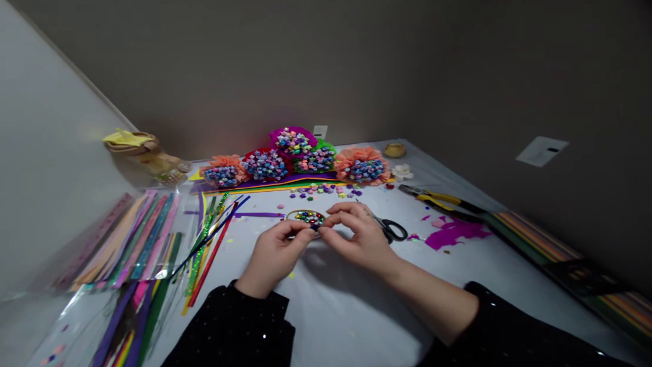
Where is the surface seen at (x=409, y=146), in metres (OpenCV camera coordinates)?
(0.261, -0.160, 0.643)

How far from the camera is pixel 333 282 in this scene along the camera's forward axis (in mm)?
304

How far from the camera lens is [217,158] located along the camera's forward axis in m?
0.403

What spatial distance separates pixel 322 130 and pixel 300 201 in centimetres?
30.6

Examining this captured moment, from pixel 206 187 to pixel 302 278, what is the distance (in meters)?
0.337

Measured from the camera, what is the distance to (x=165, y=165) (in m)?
0.413

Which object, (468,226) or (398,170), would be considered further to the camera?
(398,170)

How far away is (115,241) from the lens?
0.300 meters

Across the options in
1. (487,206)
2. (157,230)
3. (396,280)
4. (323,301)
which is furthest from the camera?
(487,206)

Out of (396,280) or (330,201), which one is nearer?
(396,280)

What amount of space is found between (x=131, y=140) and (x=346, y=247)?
50.1cm

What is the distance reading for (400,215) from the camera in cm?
41.6

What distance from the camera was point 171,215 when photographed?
1.208 feet

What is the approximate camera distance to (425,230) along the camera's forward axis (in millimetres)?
390

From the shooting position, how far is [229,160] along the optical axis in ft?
1.344

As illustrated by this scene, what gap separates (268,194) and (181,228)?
0.673 feet

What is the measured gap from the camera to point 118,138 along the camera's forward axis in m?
0.322

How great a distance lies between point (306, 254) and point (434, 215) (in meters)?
0.280

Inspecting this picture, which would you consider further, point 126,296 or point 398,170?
point 398,170

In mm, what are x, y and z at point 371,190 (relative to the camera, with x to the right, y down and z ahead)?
(103, 21, 464)

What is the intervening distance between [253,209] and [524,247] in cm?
48.6

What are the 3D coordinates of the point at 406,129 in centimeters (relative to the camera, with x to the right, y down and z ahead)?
(32.4, -29.7, 81.3)

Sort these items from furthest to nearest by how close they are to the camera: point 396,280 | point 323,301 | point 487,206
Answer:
point 487,206 > point 323,301 > point 396,280
